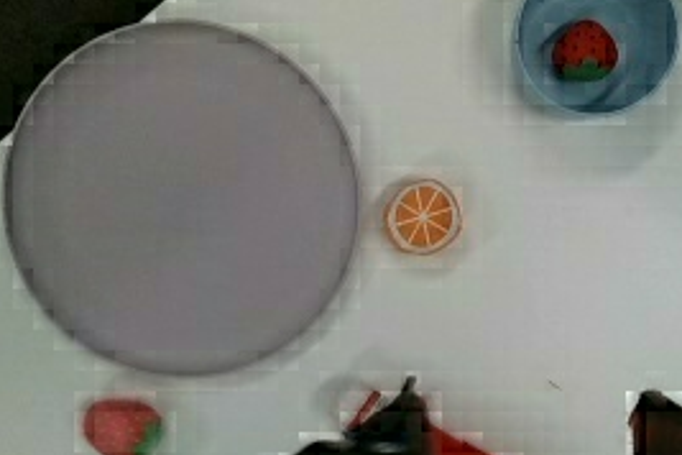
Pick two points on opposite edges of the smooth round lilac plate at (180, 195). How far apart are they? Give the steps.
Physical size ≈ 24.8 cm
Edge pixels: (6, 198), (358, 198)
Size in the image = 358 − 6 = 352 px
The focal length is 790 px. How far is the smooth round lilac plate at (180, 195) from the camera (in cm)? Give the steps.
Depth = focal length × physical size / size in the image = 790 × 24.8 / 352 = 55.7 cm
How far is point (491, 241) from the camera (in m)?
0.587
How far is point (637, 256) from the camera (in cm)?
58.9
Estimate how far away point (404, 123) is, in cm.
58.3
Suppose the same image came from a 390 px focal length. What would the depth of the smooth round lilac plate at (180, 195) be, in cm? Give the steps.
Depth = focal length × physical size / size in the image = 390 × 24.8 / 352 = 27.5 cm
